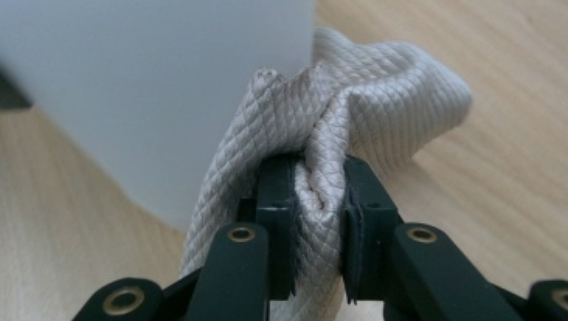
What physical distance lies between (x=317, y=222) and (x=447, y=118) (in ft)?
0.240

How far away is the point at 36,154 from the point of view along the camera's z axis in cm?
16.8

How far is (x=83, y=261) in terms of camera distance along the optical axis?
0.466ft

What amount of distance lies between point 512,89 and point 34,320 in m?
0.247

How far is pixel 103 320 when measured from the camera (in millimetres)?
52

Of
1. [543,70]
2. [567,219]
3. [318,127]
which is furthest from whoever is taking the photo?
[543,70]

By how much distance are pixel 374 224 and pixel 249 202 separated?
34mm

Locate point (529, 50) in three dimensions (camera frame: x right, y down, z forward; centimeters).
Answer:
(14.0, -6.3, 19.1)

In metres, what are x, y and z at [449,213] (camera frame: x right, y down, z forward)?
(0.072, 0.023, 0.147)

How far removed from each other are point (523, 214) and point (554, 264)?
22 mm

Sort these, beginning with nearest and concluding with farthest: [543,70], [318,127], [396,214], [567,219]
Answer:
[396,214] < [318,127] < [567,219] < [543,70]

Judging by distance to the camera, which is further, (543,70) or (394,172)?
(543,70)

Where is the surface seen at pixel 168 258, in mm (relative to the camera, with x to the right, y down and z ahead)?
(-49, 41, 142)

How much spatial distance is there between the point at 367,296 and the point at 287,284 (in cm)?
1.8

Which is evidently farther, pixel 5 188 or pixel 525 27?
pixel 525 27

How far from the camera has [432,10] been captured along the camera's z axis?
0.690ft

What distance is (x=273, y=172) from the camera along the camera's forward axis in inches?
3.49

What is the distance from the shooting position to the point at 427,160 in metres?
0.160

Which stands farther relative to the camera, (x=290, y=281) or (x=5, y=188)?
(x=5, y=188)

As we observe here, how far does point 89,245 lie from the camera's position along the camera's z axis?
0.145 metres

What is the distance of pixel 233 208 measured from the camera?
0.095 meters

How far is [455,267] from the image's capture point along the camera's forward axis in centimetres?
5.9

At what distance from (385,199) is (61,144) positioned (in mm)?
167
